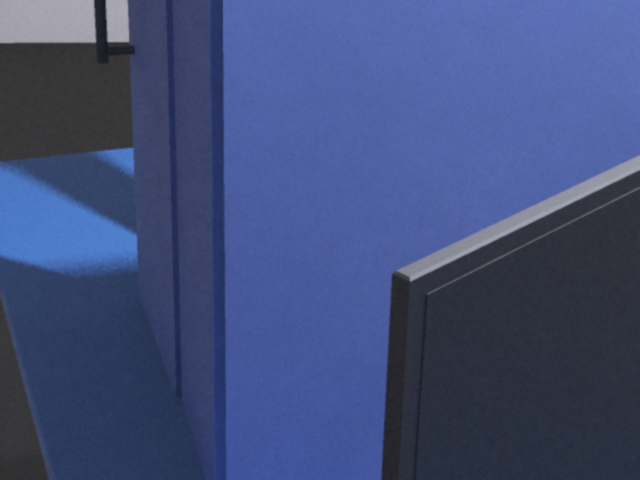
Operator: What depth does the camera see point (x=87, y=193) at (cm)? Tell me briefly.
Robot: Close to 171.5 cm.
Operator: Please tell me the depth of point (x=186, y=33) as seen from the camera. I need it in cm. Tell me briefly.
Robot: About 108.9 cm.
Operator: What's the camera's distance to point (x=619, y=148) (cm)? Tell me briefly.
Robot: Depth: 111.0 cm.
